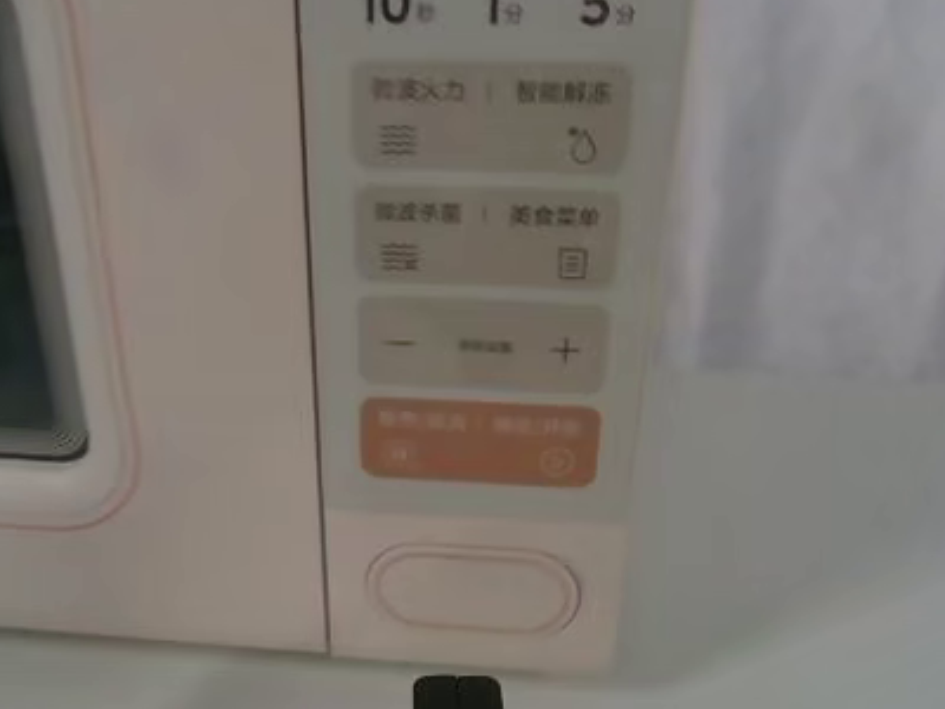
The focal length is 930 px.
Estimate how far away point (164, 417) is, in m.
0.238
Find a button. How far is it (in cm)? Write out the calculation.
Position in the image: (435, 587)
Endpoints: (369, 581), (578, 595)
Span in pixels = sqrt((578 - 369)^2 + (595 - 581)^2) = 209 px
Real span: about 5.7 cm
Distance from the camera = focal length * real span / span in pixels = 930 * 5.7 / 209 = 25.4 cm
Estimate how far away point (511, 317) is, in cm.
21.5
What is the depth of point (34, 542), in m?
0.261
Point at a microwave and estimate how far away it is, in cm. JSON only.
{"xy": [161, 185], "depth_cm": 21.0}
